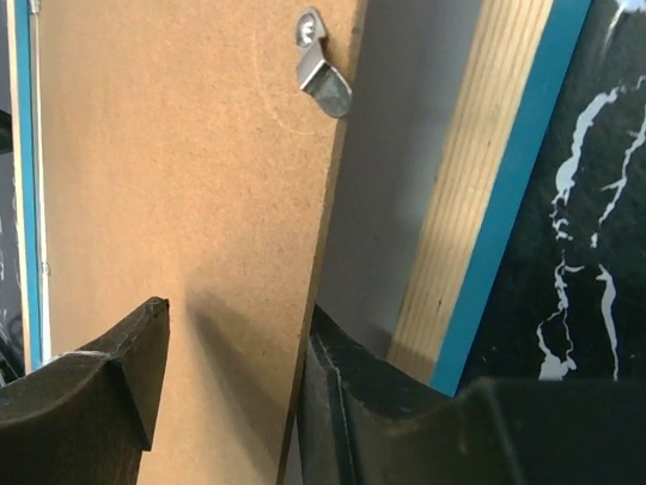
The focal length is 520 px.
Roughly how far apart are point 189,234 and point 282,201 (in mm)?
48

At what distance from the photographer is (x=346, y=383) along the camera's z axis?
0.278 ft

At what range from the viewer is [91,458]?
0.222 feet

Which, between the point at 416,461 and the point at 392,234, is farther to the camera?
the point at 392,234

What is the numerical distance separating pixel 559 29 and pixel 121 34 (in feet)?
0.459

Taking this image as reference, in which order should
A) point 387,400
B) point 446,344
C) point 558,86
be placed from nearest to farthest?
point 387,400
point 558,86
point 446,344

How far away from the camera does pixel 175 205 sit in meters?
0.158

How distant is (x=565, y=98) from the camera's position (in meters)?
0.130

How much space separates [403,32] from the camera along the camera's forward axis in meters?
0.148

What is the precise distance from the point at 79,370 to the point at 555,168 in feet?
0.383

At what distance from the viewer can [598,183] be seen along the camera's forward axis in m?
0.129

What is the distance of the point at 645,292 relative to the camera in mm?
126

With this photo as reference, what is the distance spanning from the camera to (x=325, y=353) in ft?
0.326

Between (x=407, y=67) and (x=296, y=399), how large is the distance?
94 mm

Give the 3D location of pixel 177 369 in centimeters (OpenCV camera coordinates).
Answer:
(-4.9, 4.3, 16.9)

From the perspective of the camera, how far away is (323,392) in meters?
0.080

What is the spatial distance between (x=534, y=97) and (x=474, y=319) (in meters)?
0.061

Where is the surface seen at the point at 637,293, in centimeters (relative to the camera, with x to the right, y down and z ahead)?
(7.0, 1.2, 12.7)

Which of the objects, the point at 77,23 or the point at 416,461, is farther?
the point at 77,23

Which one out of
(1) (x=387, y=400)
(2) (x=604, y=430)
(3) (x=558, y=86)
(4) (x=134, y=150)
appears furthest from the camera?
(4) (x=134, y=150)

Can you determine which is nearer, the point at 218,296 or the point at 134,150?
the point at 218,296

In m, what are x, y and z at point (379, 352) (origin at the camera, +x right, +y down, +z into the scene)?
(0.018, 0.036, 0.171)
